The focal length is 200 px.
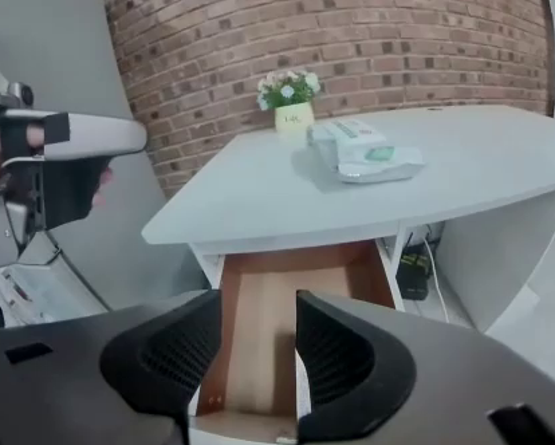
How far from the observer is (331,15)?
17.67 inches

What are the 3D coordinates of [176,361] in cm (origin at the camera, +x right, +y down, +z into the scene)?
(-4.1, 6.0, 7.3)

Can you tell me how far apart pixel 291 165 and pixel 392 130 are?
0.916 ft

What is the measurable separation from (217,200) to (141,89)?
0.720m

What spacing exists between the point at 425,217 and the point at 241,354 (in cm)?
35.9

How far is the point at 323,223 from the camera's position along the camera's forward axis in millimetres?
195

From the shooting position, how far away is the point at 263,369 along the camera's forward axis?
322 mm

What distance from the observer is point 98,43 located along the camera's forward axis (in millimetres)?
366

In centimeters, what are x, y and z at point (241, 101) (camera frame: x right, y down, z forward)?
(-12.4, -42.7, 63.0)

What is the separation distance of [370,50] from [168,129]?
2.675 feet

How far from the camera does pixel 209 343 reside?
0.341ft

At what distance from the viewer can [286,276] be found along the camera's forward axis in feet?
1.354

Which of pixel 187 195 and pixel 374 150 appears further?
pixel 187 195

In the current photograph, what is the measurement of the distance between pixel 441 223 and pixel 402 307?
78.8 centimetres

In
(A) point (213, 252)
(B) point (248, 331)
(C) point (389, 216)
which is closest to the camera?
(C) point (389, 216)

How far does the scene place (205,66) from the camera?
1.812 ft

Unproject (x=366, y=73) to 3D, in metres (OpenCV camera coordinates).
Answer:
(0.321, -0.506, 0.559)

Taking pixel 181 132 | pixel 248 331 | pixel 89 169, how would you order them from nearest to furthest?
1. pixel 89 169
2. pixel 248 331
3. pixel 181 132

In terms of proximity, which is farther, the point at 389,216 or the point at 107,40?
the point at 107,40

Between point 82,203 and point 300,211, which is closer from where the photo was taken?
point 82,203

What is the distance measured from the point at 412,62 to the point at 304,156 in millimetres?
641

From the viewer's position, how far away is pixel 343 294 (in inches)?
14.39

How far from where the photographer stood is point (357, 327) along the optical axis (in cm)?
7.1
